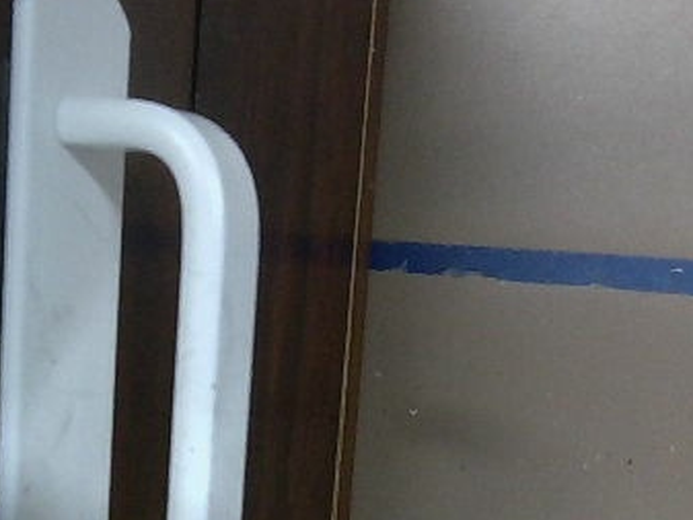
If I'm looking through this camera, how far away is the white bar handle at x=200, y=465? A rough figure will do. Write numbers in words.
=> Fifteen centimetres
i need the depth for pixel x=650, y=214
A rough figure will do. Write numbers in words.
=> Twenty-eight centimetres
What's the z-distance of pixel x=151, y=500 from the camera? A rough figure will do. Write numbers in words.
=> Nineteen centimetres
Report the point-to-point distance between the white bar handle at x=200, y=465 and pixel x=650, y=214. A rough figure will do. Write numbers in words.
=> Eighteen centimetres
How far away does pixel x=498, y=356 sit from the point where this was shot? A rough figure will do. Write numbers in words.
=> Twenty-nine centimetres
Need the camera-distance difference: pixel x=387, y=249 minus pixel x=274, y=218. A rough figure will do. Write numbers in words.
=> Six centimetres
